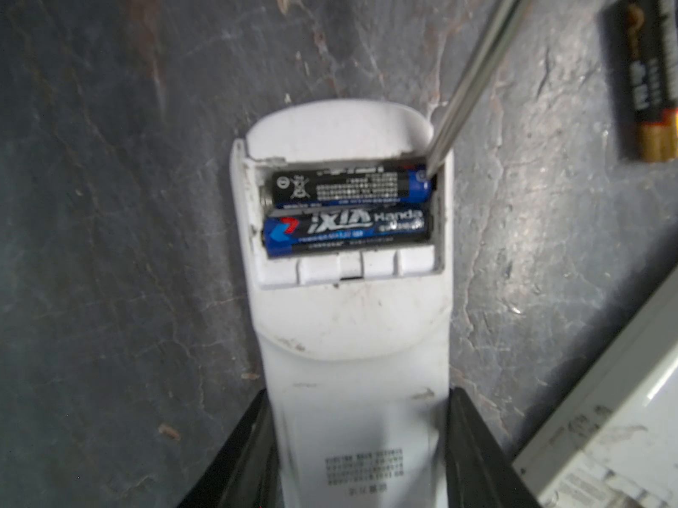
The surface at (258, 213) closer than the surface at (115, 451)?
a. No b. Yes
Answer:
b
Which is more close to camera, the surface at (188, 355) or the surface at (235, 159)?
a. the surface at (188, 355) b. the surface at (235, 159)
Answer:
b
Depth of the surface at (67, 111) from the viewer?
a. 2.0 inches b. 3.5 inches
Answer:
b
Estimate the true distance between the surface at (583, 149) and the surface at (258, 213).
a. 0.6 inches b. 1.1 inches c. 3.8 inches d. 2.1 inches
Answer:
c
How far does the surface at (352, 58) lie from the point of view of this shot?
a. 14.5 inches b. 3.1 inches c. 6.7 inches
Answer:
b
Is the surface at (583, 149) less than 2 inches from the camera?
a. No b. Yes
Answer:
a
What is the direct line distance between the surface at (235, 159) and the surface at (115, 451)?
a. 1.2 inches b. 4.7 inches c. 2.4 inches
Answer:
b
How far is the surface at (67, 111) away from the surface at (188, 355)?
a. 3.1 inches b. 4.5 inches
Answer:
a
